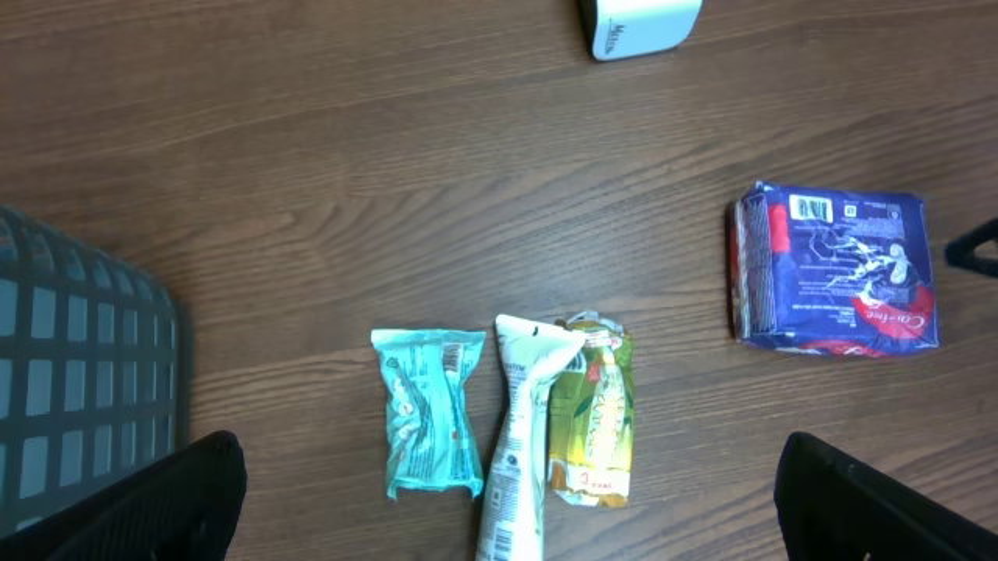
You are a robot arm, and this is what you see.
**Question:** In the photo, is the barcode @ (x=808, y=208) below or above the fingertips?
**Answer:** Above

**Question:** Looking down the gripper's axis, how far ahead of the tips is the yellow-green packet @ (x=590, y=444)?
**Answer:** Around 200 mm

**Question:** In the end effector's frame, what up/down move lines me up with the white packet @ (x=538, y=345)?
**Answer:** Down 129 mm

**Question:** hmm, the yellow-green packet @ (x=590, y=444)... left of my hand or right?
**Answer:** Right

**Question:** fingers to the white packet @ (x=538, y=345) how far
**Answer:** Around 271 mm

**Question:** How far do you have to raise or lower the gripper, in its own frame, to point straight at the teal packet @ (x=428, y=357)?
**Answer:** Down 146 mm

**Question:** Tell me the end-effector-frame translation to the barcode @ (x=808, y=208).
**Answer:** Right 230 mm, down 43 mm, forward 292 mm

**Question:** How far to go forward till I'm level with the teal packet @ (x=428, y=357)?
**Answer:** Around 246 mm

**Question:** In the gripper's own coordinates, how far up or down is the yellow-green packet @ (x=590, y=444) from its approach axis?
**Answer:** Down 189 mm

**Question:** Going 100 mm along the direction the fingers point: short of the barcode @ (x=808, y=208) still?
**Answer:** Yes

